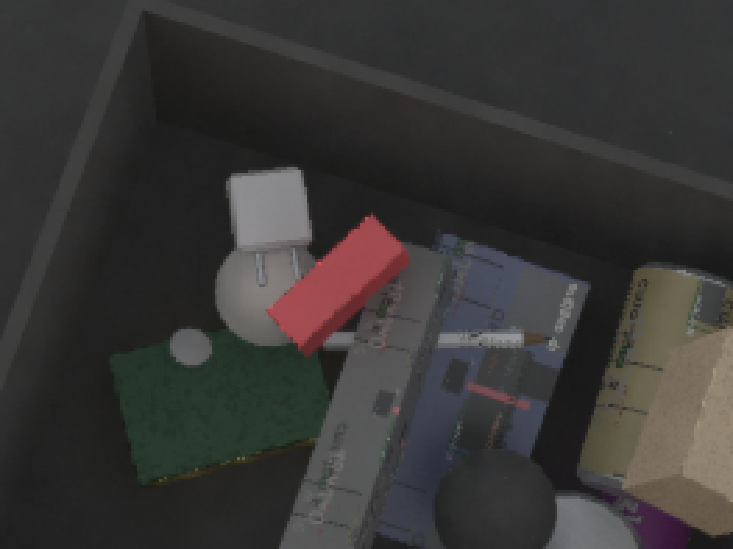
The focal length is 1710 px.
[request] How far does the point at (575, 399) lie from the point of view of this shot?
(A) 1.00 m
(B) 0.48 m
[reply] A
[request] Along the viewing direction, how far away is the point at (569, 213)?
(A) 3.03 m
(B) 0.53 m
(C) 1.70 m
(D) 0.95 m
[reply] D
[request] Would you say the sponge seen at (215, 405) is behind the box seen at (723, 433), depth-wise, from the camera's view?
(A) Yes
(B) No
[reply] A
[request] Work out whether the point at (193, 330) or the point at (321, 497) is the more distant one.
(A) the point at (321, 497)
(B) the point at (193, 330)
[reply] B
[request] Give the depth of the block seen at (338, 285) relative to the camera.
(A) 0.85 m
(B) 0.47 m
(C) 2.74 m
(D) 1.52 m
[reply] A
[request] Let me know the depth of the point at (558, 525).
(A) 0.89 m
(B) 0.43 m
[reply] A
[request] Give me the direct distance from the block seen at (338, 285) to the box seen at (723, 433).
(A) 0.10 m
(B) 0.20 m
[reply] B
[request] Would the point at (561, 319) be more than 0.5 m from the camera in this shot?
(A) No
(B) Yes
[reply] B
